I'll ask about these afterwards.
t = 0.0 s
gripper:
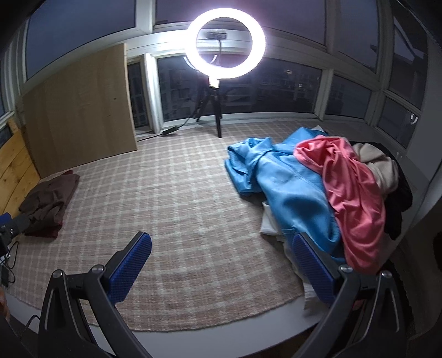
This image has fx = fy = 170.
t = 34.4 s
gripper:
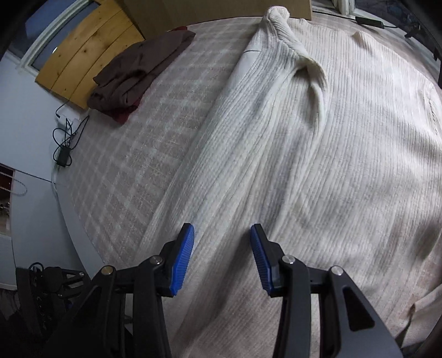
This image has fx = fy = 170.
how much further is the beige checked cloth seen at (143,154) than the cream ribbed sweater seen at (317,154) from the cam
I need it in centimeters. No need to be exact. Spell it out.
Eight centimetres
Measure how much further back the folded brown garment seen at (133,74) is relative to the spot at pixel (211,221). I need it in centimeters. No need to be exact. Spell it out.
Nine centimetres
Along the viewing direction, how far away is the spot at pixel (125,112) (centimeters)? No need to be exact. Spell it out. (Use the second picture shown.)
Twenty-four centimetres
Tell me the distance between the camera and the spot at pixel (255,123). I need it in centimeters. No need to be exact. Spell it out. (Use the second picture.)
Fourteen centimetres
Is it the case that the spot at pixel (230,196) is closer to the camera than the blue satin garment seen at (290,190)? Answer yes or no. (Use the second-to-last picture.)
No
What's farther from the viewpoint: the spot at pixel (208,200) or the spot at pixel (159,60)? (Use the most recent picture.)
The spot at pixel (159,60)
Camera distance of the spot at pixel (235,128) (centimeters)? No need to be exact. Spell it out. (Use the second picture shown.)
Fifteen centimetres
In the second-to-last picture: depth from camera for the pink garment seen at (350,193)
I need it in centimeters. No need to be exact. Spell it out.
Twenty-five centimetres
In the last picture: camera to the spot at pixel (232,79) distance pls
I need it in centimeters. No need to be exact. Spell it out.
Sixteen centimetres
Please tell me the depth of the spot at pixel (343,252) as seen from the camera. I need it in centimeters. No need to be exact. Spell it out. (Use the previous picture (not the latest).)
Twenty-one centimetres
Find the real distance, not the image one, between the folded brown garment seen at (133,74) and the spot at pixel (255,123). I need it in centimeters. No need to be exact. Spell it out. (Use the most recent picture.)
Twenty-five centimetres
